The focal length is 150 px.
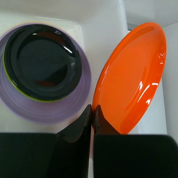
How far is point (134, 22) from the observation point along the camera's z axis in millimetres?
530

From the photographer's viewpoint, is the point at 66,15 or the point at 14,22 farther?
the point at 66,15

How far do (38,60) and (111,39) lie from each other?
16.6 cm

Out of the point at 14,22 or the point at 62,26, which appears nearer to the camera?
the point at 14,22

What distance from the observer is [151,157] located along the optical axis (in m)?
0.03

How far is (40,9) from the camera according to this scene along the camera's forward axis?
1.017 feet

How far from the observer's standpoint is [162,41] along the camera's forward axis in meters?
0.20

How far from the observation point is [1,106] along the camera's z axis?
0.28m

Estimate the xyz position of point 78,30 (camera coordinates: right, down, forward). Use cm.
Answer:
(-2.7, -15.5, 38.7)

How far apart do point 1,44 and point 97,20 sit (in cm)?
21.1

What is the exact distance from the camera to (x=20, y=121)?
29.9 centimetres

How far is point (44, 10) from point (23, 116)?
22.2cm

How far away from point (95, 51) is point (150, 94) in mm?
197

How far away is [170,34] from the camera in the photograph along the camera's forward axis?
0.61 m

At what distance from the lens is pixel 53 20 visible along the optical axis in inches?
13.72

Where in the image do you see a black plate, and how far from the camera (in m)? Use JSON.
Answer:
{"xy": [42, 61], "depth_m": 0.297}

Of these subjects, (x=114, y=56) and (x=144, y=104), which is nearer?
(x=114, y=56)

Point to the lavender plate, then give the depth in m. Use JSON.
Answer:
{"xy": [37, 111], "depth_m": 0.293}

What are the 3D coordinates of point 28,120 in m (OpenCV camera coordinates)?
(-0.113, 0.058, 0.279)
